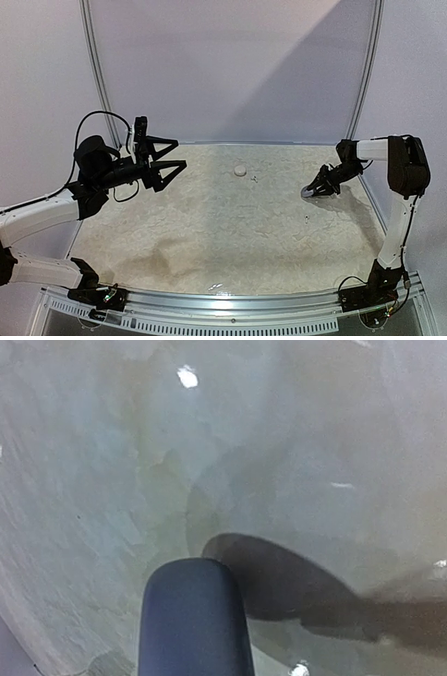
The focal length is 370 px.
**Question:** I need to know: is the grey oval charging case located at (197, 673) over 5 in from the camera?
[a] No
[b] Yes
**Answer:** [a]

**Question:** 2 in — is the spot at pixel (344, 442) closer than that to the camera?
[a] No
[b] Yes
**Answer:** [a]

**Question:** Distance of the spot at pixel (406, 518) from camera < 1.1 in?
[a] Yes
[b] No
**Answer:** [b]

